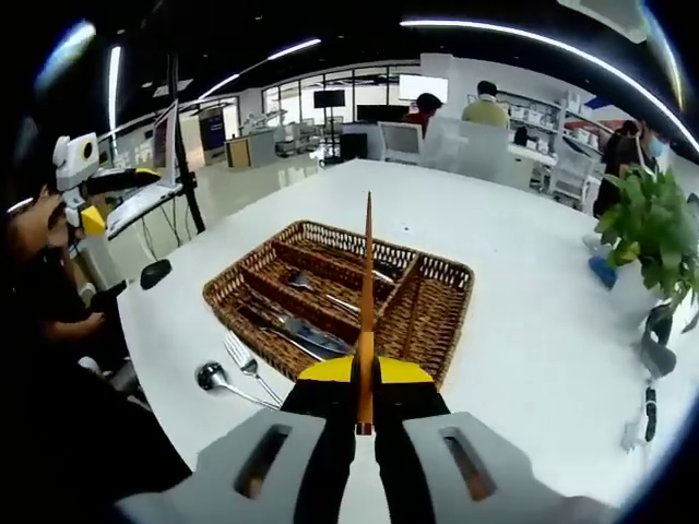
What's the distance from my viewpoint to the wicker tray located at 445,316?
Around 31.3 centimeters.

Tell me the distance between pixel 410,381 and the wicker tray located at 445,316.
The distance is about 25.1 centimeters.

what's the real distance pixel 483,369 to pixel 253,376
Roughly 29.5 centimeters in a straight line.

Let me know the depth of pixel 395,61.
It's roughly 410.2 centimeters from the lens.

